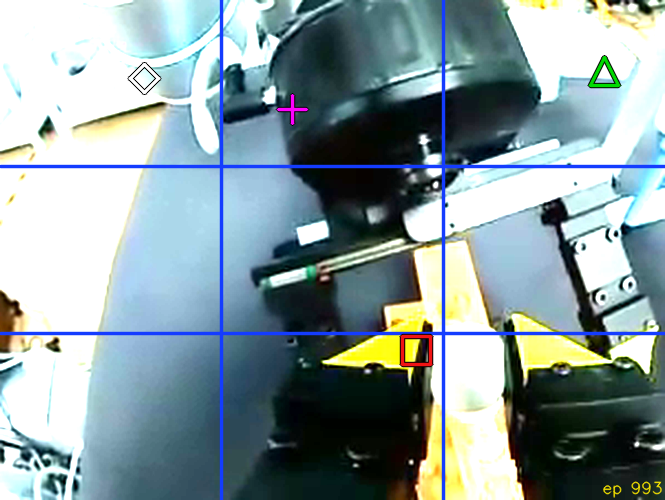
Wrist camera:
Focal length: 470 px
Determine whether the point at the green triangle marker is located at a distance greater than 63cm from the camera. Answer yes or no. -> no
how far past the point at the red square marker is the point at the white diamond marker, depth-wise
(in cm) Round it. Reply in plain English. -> The point at the white diamond marker is more remote from the camera than the point at the red square marker by 17cm.
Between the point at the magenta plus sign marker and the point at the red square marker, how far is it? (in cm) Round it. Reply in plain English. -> A straight line from the point at the red square marker to the point at the magenta plus sign marker would be 6cm long.
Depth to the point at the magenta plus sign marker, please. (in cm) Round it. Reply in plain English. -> The camera is separated from the point at the magenta plus sign marker by 10cm.
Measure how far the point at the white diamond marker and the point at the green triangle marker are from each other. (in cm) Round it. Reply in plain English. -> The point at the white diamond marker and the point at the green triangle marker are 50cm apart.
